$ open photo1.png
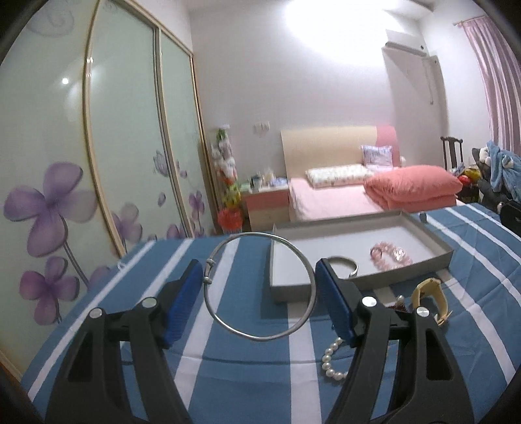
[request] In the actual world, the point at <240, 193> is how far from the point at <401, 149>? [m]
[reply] Straight line: 2.16 meters.
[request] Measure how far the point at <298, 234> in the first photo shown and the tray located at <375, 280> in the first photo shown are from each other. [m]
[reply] Straight line: 0.22 meters.
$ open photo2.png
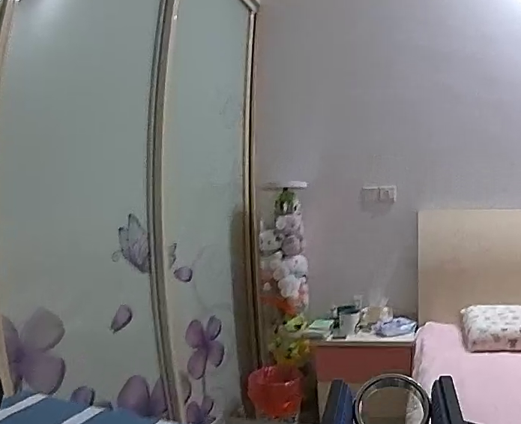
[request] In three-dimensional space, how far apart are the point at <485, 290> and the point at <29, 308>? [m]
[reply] roughly 1.90 meters
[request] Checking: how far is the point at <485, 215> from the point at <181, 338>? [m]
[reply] Around 1.49 meters.
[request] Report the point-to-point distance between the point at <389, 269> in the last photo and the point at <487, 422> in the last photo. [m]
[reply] Around 1.24 meters, point to point.
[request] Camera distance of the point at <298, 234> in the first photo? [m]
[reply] 0.43 meters from the camera.
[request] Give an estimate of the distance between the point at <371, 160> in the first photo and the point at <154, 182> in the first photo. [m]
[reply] Close to 2.14 meters.
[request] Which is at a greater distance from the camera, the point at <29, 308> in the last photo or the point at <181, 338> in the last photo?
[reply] The point at <181, 338> in the last photo is farther.
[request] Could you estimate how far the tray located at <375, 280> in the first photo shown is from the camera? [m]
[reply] Estimated at 0.24 meters.
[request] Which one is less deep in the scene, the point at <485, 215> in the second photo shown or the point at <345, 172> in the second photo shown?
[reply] The closer one is the point at <485, 215> in the second photo shown.
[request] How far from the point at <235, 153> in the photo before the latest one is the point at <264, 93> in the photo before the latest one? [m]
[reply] Close to 0.79 meters.
